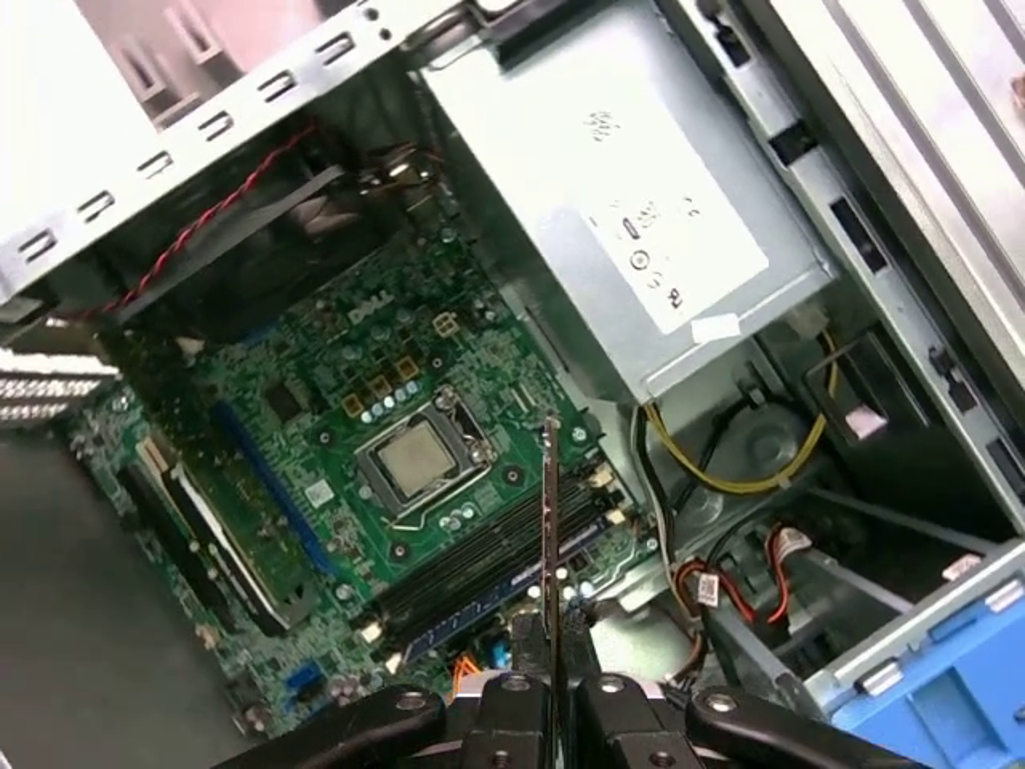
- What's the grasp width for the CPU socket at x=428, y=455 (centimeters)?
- 4.6 centimeters, roughly.
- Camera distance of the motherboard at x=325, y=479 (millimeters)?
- Approximately 352 millimeters.
